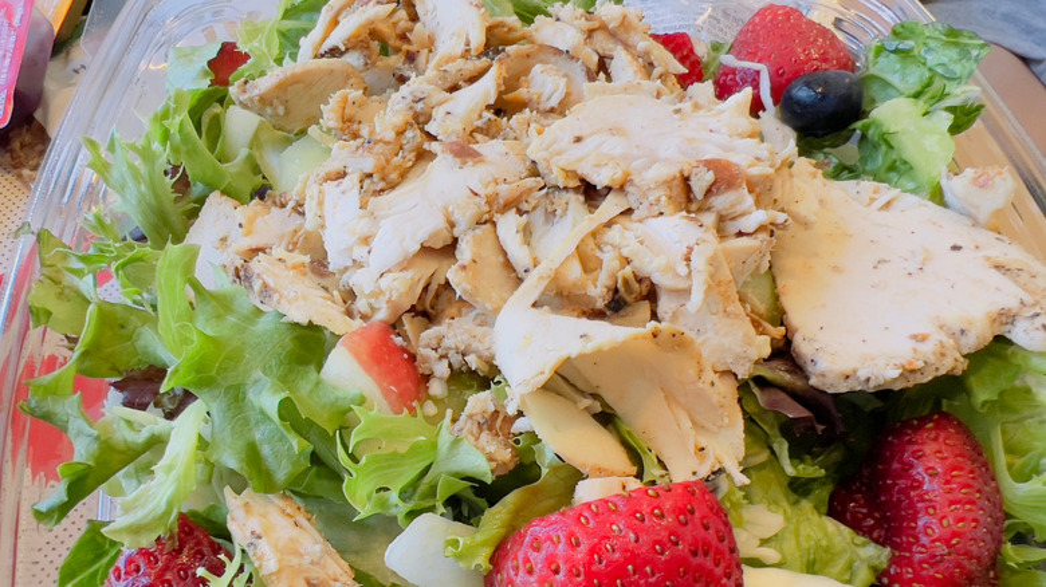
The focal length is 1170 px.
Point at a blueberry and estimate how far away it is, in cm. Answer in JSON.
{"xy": [822, 102], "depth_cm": 27.1}
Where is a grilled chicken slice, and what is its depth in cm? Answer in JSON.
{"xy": [648, 146], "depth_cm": 22.7}
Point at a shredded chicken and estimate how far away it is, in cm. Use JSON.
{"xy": [297, 91], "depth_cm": 25.3}
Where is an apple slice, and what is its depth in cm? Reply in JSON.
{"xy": [376, 369], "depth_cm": 21.1}
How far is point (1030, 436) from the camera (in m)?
0.224
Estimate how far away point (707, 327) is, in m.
0.210
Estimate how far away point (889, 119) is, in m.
0.265
